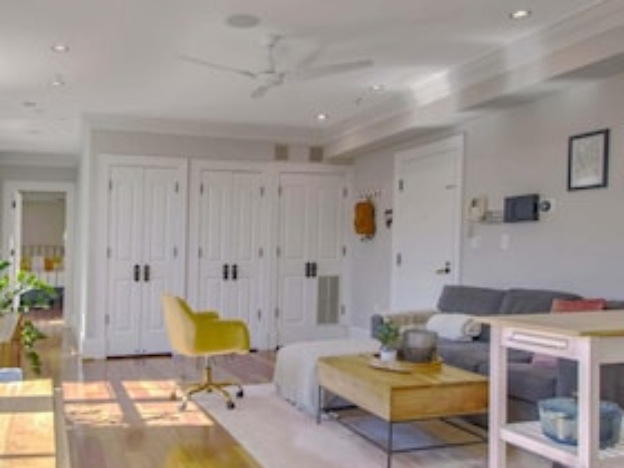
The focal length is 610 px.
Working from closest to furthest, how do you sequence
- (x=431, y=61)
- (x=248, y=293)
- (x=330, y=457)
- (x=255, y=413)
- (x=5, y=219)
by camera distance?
(x=330, y=457) < (x=255, y=413) < (x=431, y=61) < (x=248, y=293) < (x=5, y=219)

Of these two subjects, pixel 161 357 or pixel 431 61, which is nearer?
pixel 431 61

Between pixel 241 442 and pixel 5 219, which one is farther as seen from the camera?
pixel 5 219

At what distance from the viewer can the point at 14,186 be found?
9.24 metres

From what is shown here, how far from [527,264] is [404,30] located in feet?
7.05

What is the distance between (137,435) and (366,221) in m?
4.17

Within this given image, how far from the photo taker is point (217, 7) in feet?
12.3

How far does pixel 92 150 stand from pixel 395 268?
11.6 ft

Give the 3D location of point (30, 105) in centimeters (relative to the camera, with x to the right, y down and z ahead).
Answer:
(-304, -137, 619)

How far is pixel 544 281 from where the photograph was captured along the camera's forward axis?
5.01 metres

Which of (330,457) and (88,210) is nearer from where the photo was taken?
(330,457)

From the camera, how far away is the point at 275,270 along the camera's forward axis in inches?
287

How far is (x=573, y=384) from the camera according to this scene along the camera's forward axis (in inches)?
144

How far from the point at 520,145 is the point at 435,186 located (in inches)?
42.7

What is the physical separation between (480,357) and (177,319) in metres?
2.16

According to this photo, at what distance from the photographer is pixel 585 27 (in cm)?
416

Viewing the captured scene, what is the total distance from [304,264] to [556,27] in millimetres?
3985

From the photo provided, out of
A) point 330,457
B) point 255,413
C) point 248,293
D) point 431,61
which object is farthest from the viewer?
point 248,293

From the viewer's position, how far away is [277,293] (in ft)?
23.9

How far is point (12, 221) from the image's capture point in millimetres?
9276

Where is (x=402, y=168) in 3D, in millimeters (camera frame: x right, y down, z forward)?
(915, -703, 6741)

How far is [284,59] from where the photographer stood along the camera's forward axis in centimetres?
476

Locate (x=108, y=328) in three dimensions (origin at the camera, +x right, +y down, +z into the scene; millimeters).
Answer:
(-2227, 1025, 6359)
